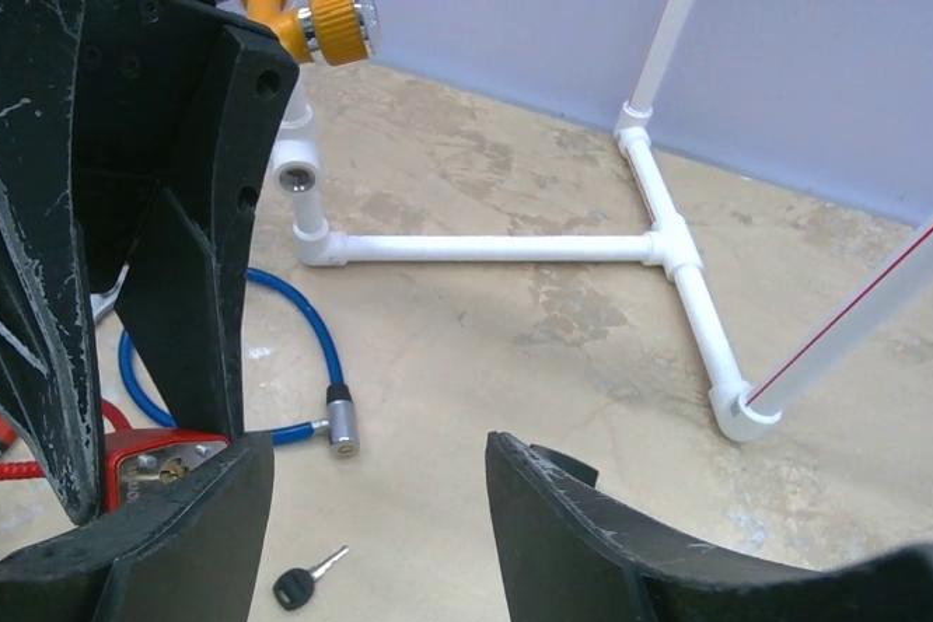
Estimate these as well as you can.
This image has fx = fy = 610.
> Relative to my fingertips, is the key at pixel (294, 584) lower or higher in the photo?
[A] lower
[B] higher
[A] lower
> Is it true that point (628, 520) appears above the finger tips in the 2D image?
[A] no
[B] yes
[A] no
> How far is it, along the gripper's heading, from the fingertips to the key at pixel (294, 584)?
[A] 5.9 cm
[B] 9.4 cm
[B] 9.4 cm
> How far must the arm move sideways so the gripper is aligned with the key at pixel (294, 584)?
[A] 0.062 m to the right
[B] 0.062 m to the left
[B] 0.062 m to the left
